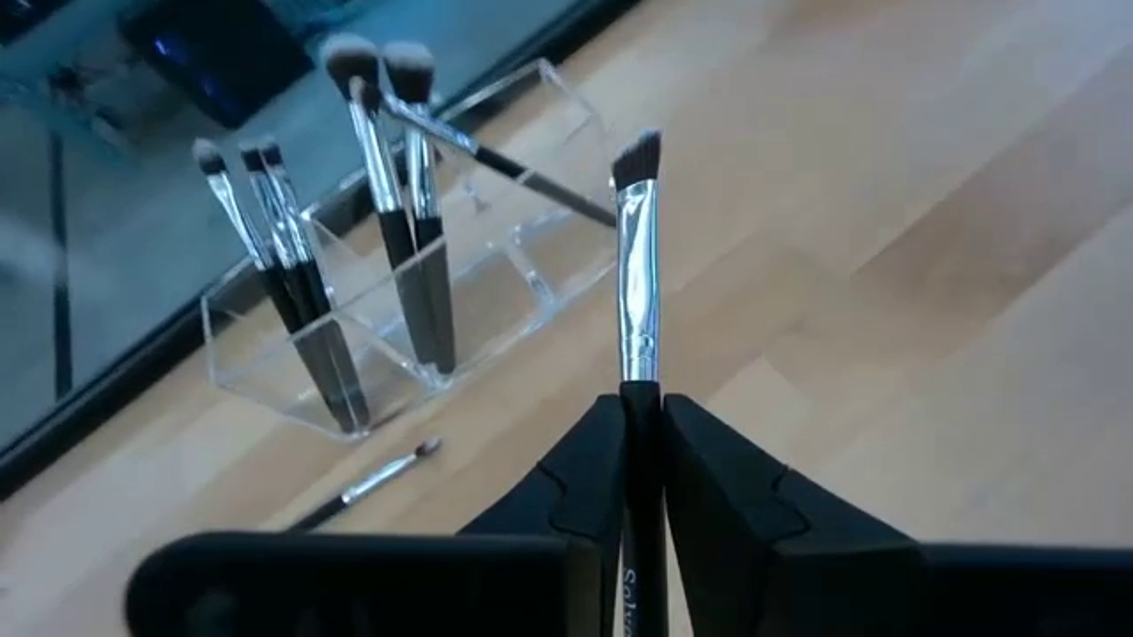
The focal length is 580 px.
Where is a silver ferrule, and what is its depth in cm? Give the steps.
Position in the image: (415, 117)
Edges: (383, 102), (479, 147)
Span in pixels = sqrt((479 - 383)^2 + (147 - 102)^2) = 106 px
Real span: about 4.2 cm
Depth = focal length * real span / span in pixels = 580 * 4.2 / 106 = 23.0 cm
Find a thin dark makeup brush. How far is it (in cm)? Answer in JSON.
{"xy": [305, 241], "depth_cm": 25.1}
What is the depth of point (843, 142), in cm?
26.7
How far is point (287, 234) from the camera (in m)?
0.250
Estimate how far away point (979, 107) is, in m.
0.251
